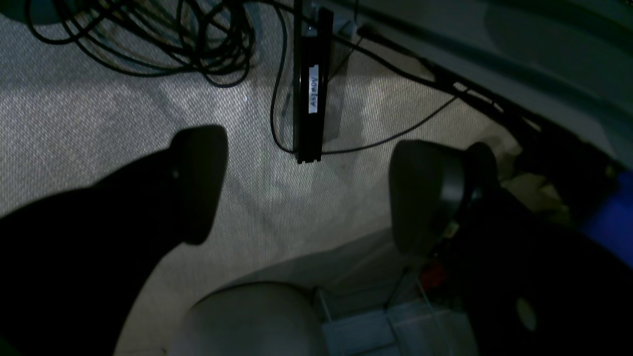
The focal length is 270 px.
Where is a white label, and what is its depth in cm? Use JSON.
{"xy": [313, 104], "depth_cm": 63.5}
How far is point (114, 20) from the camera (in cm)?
47.4
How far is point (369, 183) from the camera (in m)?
0.964
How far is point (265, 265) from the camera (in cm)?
111.3
